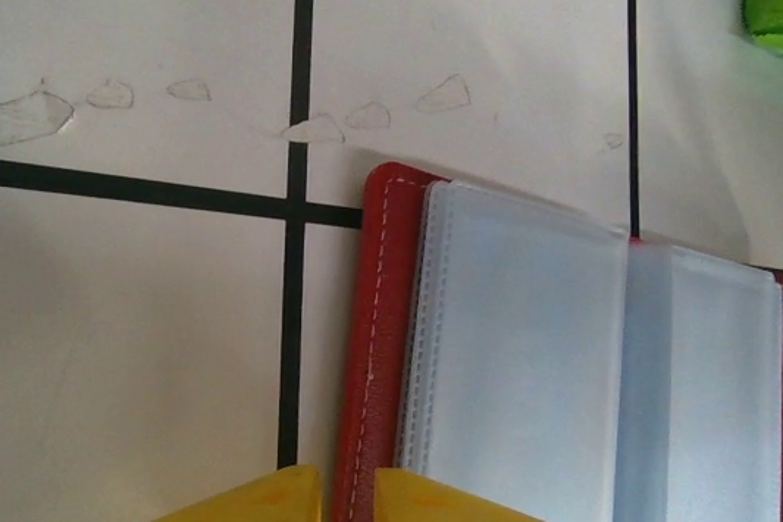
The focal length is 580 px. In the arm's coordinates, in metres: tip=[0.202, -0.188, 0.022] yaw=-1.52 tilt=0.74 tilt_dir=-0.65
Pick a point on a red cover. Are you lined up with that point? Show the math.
Red cover: at (392, 208)
Going straight down, the gripper lands at: (305, 477)
Offset right in the image ≈ 0.014 m
Offset up in the image ≈ 0.049 m
Image right, in the arm's axes = (cos(yaw), sin(yaw)) = (cos(-1.52), sin(-1.52)) = (0.051, -0.999)
Image up, in the arm's axes = (-sin(yaw), cos(yaw)) = (0.999, 0.051)
Move = offset right * image right + offset up * image up = 0.014 * (0.051, -0.999) + 0.049 * (0.999, 0.051) = (0.050, -0.011) m
Target = tip + move = (0.202, -0.188) + (0.050, -0.011) = (0.252, -0.199) m
Length of the move = sqrt(0.050^2 + (-0.011)^2) = 0.051 m
Lined up (within 0.02 m)? 0.051 >= 0.02, so no
